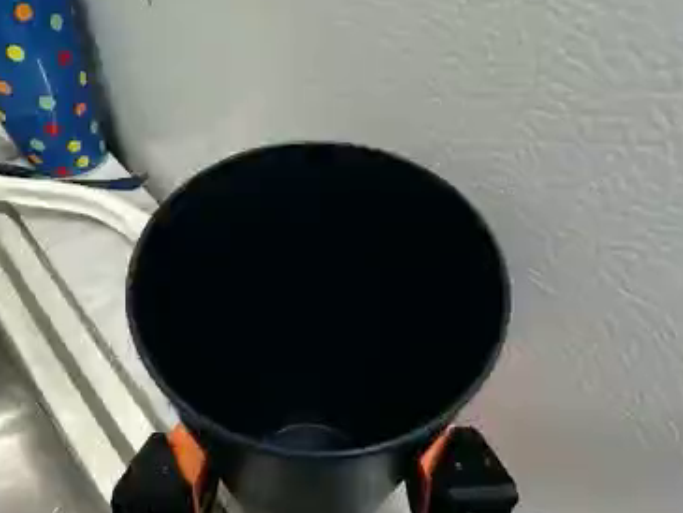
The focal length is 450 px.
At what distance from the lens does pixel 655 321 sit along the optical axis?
11.3cm

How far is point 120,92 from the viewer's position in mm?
334

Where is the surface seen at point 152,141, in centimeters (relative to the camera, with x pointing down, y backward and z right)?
(-8.1, -32.8, -13.6)

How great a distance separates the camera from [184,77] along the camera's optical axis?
252 millimetres

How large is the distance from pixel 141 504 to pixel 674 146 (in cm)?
14.9

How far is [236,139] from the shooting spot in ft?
0.78

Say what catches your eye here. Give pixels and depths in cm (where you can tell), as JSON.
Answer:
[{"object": "white dish brush", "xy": [57, 197], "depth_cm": 31.2}, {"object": "blue dotted mug", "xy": [25, 49], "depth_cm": 28.6}, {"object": "black cup", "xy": [326, 495]}]

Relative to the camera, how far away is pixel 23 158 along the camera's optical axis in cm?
34.6

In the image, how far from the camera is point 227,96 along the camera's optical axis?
0.23 m

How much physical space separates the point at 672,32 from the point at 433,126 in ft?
0.20

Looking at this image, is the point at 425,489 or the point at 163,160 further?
the point at 163,160

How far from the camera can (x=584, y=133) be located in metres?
0.11

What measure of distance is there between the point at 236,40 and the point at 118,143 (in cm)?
22.9

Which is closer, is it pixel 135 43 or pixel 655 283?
pixel 655 283

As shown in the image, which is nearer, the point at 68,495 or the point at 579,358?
the point at 579,358

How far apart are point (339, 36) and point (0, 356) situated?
0.39 meters

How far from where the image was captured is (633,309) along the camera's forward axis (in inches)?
4.60

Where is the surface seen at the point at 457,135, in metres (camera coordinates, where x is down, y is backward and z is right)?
(-0.033, -0.137, 0.033)
